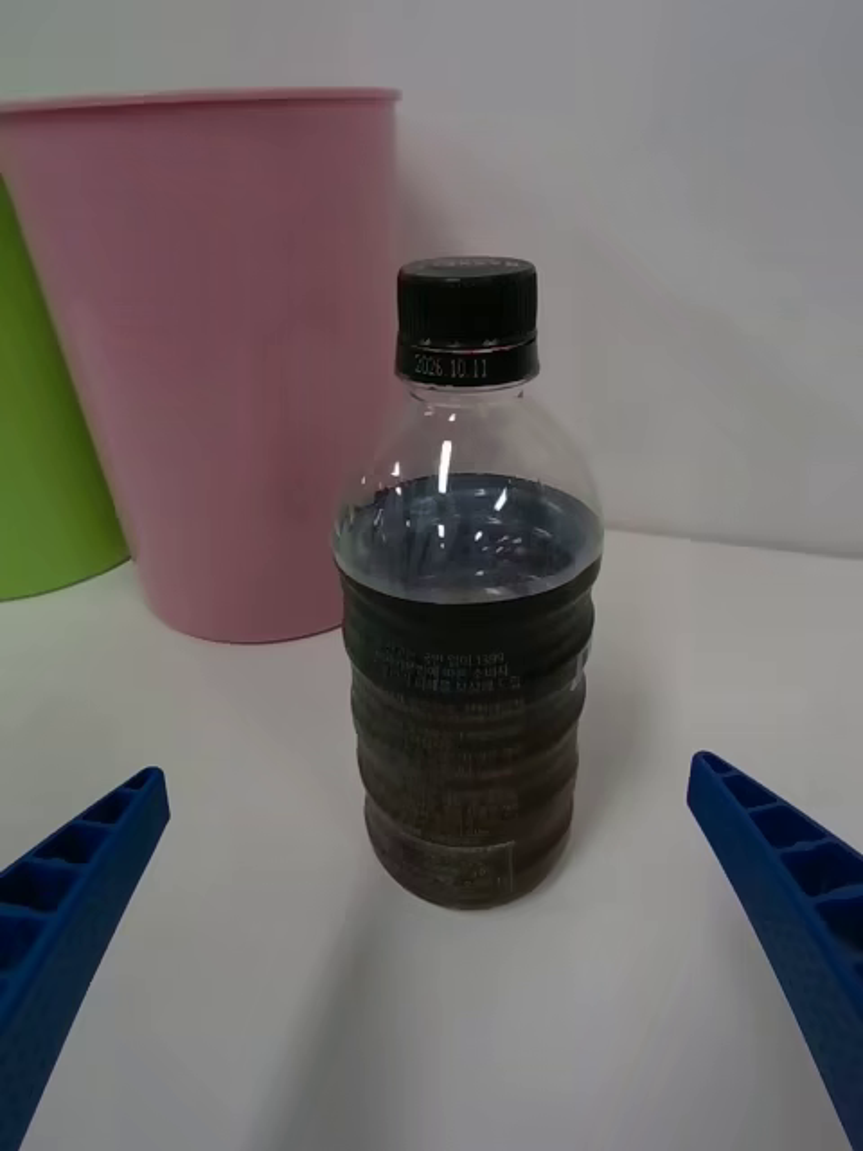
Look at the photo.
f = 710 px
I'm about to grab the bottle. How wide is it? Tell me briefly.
About 6.1 centimeters, judging by the image.

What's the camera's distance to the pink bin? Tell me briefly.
It's roughly 26.5 centimeters from the lens.

